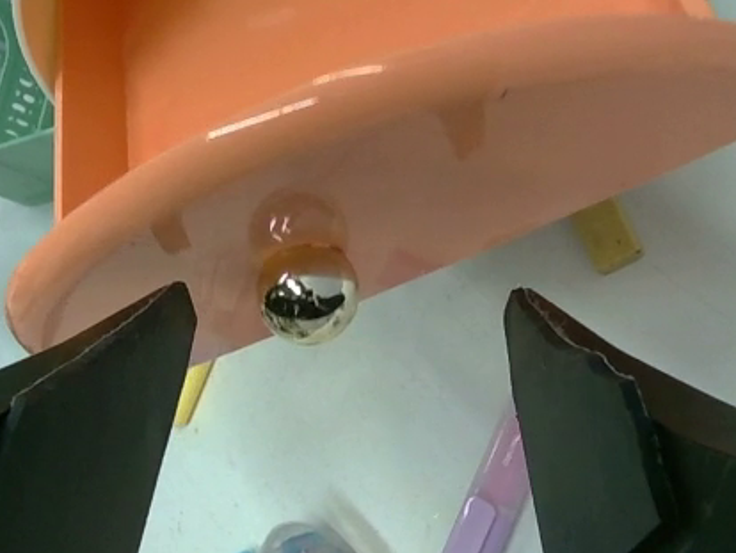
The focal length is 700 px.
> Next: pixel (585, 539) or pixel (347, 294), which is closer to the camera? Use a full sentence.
Of the two, pixel (585, 539) and pixel (347, 294), the one nearest the camera is pixel (585, 539).
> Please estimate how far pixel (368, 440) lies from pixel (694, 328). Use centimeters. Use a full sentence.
Pixel (694, 328) lies at a distance from pixel (368, 440) of about 17.1 cm.
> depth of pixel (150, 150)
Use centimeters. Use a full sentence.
Looking through the camera, pixel (150, 150) is about 23.4 cm away.
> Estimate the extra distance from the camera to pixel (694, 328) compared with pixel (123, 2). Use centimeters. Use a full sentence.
The depth of pixel (694, 328) minus the depth of pixel (123, 2) comes out to 3.9 cm.
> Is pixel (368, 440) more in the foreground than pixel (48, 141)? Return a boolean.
true
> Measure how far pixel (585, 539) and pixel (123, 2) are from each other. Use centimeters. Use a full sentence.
The 3D distance between pixel (585, 539) and pixel (123, 2) comes to 24.3 cm.
